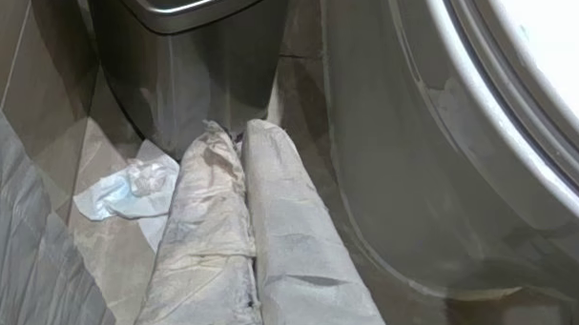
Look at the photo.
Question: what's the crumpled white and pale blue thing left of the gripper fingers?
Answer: Crumpled tissue or paper

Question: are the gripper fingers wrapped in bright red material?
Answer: No, the covering on the fingers is a dirty whitish-grey.

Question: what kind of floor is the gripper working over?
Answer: It's a brownish-grey tiled floor, apparently in a bathroom.

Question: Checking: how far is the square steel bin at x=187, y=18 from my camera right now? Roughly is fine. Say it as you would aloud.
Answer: fifty-six centimetres

